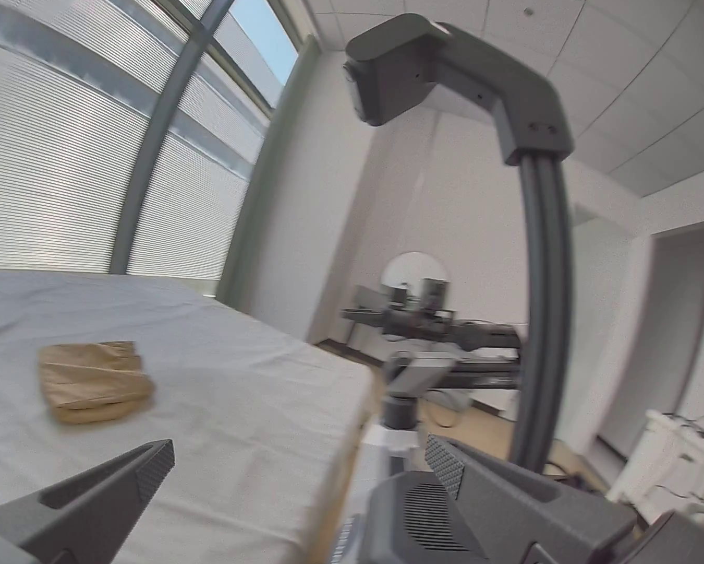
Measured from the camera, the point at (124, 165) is 116.5 cm away.
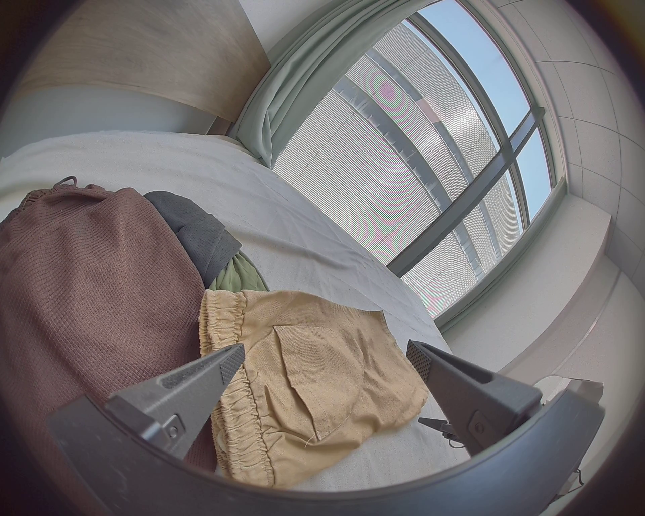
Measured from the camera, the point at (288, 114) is 76.2 cm away.
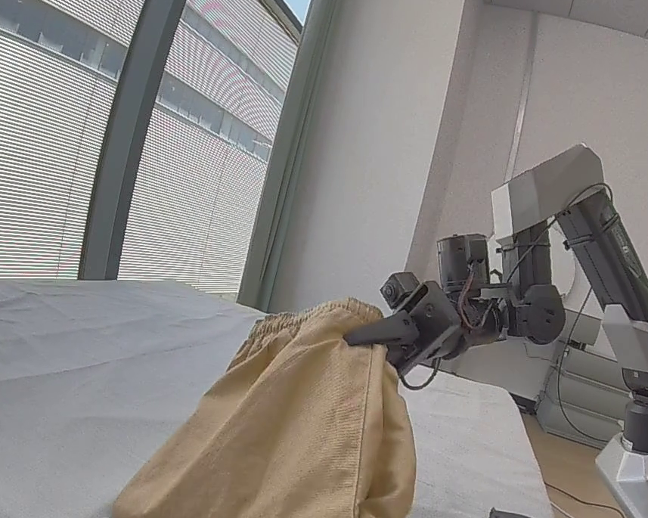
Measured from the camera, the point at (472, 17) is 242.7 cm away.
